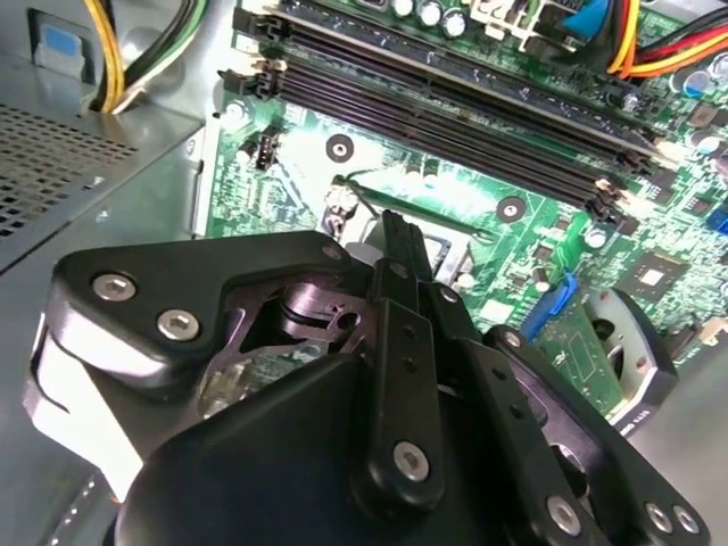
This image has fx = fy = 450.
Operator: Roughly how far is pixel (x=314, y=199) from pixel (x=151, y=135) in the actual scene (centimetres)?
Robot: roughly 6.8cm
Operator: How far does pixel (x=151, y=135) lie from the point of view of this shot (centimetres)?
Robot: roughly 16.9cm
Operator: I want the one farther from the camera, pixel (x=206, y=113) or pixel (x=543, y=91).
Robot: pixel (x=206, y=113)
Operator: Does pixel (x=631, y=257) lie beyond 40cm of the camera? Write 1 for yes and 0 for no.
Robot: 0
